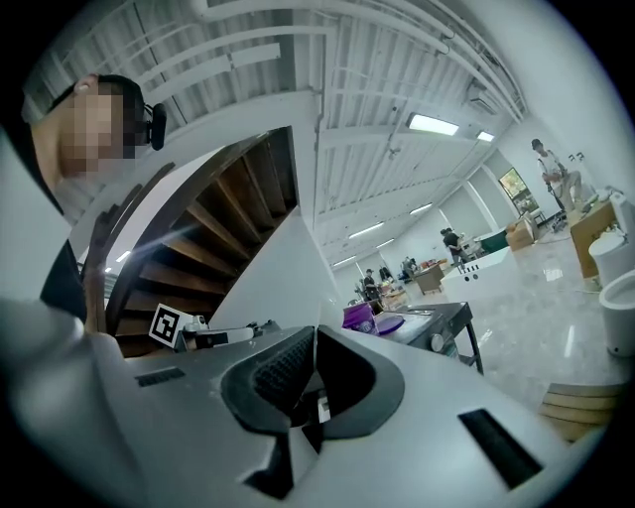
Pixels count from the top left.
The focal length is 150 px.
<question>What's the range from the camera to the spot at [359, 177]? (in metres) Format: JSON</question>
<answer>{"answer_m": 2.334}</answer>
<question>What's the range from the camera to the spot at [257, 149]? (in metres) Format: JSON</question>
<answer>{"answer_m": 1.081}</answer>
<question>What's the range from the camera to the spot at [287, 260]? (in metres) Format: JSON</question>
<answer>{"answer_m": 1.984}</answer>
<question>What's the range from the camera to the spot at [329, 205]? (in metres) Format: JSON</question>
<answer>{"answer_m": 2.800}</answer>
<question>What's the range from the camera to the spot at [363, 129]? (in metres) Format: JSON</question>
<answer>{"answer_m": 1.388}</answer>
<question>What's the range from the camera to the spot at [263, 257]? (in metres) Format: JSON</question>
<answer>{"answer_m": 1.960}</answer>
